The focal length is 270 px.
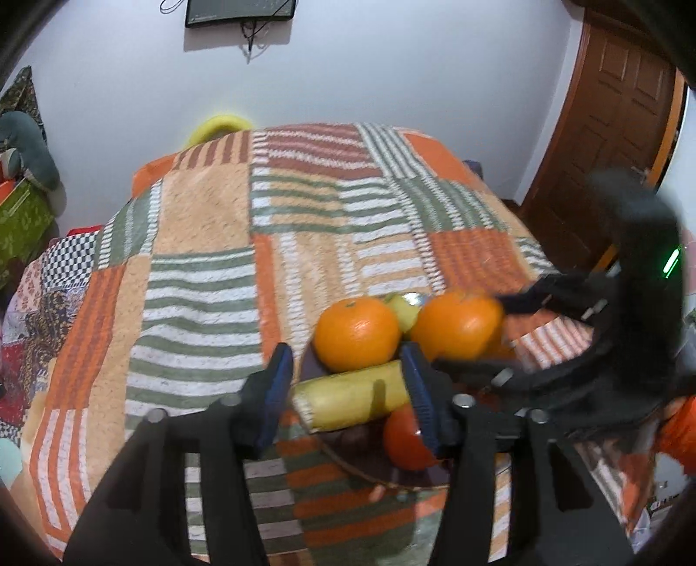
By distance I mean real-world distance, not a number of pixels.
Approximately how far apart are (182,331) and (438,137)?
149.1 centimetres

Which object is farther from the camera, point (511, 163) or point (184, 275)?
point (511, 163)

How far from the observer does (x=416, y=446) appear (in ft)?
0.415

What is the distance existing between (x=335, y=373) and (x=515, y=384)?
133 mm

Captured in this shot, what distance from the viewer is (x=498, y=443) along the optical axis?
6.1 centimetres

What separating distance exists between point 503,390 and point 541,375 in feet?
0.068

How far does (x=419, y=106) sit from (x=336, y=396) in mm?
1374

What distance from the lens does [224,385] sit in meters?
0.191

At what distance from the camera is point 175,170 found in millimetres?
279

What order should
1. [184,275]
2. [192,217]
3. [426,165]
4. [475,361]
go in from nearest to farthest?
[475,361] < [184,275] < [192,217] < [426,165]

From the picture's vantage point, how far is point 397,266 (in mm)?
309

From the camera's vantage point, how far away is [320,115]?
3.272 feet

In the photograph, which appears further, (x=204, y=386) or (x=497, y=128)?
(x=497, y=128)

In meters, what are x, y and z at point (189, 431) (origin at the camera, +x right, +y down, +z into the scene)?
(-0.049, 0.046, 0.062)

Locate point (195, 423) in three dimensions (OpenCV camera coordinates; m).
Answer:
(-0.049, 0.045, 0.066)

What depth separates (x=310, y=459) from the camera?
0.518 feet

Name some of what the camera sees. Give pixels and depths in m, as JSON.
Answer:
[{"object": "banana", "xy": [348, 399], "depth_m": 0.153}]

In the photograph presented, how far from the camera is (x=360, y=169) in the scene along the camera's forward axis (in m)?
0.393
